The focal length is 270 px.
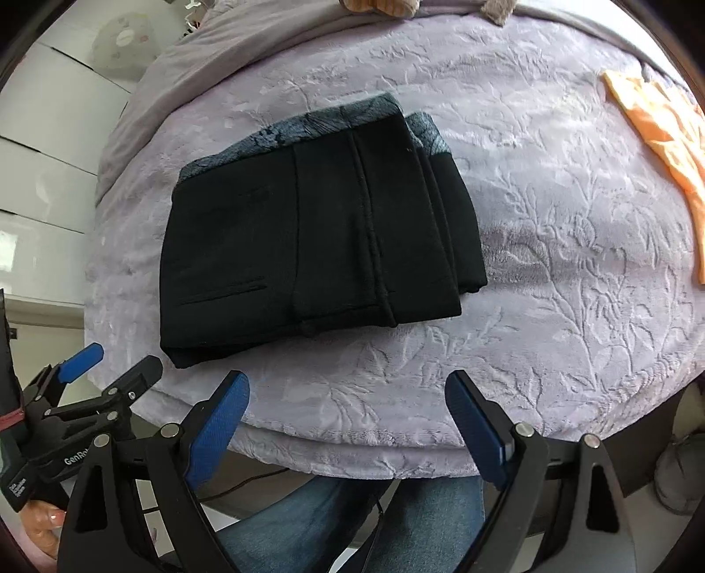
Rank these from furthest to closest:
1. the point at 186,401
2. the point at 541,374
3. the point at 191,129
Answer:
the point at 191,129 → the point at 186,401 → the point at 541,374

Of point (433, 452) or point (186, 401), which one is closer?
point (433, 452)

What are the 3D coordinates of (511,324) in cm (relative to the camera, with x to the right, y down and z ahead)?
(13.0, 1.9, 18.5)

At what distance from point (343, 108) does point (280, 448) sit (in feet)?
1.011

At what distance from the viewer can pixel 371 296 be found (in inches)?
6.29

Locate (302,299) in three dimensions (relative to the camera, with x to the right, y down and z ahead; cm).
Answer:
(-2.9, 0.0, 17.4)

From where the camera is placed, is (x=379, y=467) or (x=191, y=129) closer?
(x=379, y=467)

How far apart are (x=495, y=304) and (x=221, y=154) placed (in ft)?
0.920

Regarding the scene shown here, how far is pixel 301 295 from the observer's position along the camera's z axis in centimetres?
17.6

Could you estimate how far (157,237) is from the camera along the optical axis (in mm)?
345

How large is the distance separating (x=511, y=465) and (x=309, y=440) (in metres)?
0.190

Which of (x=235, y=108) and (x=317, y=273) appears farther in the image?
(x=235, y=108)

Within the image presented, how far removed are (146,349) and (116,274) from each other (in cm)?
20.6

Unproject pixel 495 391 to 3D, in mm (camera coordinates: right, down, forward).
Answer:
(114, 70, 176)

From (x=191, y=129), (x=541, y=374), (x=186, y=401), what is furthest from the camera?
(x=191, y=129)

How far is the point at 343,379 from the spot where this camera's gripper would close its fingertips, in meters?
0.092

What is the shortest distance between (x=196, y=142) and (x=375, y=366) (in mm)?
423

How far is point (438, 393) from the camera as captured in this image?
191mm

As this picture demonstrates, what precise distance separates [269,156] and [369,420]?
9.54 inches

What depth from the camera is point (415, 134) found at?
0.193 m

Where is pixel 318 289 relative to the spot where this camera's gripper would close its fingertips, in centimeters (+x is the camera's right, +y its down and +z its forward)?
(-1.9, -4.3, 4.5)

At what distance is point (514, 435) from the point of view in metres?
0.067

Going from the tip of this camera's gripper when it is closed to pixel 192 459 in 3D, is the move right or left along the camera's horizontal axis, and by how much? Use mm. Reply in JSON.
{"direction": "left", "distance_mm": 48}

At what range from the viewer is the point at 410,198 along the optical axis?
0.176 meters

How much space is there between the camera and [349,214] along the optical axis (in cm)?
18.7

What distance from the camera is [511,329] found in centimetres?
18.4

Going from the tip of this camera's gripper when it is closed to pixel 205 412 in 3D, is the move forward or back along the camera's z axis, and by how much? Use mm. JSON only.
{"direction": "back", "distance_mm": 46}
